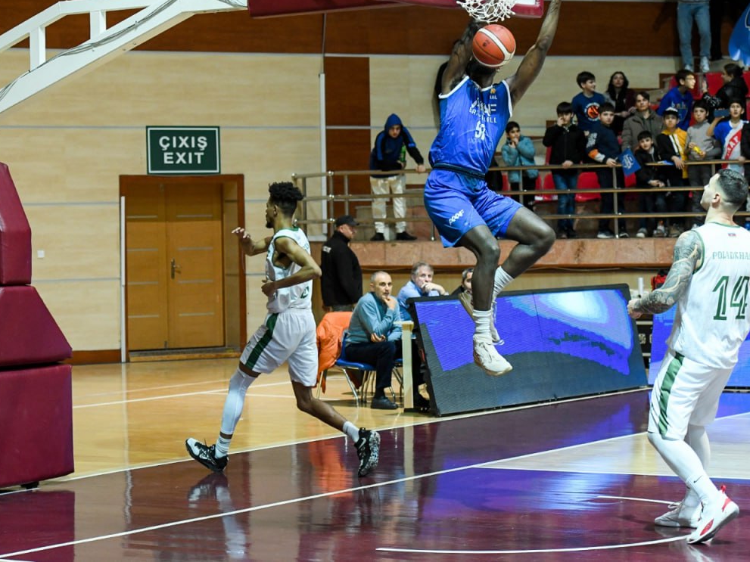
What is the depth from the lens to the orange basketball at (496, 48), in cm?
746.9
